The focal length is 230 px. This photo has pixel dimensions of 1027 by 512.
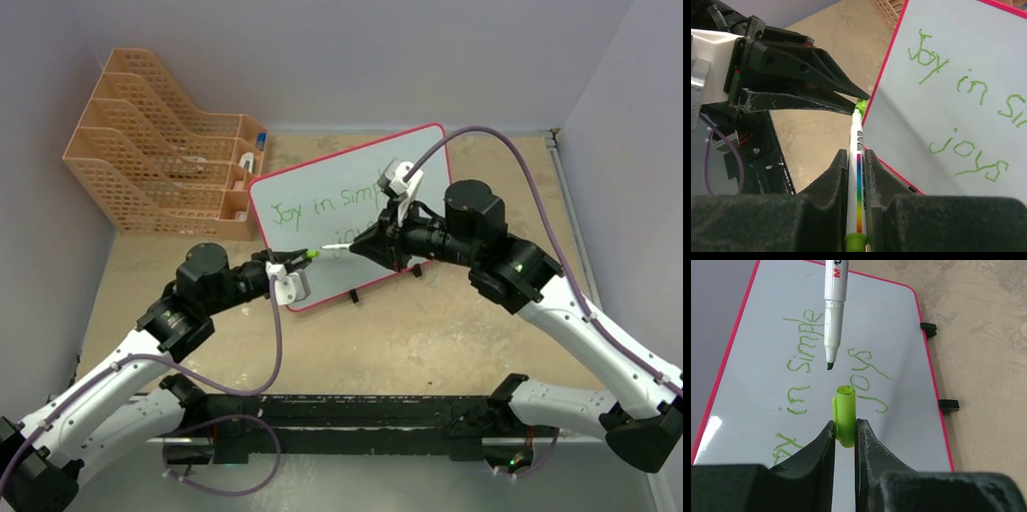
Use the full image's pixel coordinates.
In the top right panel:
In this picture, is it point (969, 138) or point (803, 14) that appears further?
point (803, 14)

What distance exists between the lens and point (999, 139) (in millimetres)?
287

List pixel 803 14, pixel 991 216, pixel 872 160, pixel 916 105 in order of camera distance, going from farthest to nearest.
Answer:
pixel 803 14 → pixel 916 105 → pixel 872 160 → pixel 991 216

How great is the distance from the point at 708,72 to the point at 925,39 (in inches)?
10.04

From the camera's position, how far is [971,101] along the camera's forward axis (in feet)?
0.965

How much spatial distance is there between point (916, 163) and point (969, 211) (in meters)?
0.364

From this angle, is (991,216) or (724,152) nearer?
(991,216)

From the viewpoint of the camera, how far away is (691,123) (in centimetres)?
15.0

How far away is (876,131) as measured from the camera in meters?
0.417

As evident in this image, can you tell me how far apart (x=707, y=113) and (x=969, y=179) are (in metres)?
0.488

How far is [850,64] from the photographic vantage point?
1.895 ft

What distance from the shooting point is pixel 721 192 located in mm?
493

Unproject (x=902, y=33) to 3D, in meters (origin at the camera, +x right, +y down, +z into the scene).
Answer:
(0.061, -0.131, 0.323)

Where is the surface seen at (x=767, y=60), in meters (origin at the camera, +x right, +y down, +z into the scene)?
(-0.075, -0.054, 0.186)

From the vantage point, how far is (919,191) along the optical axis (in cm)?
40.0

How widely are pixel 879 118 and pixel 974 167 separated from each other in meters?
0.168

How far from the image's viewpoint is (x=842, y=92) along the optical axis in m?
0.234
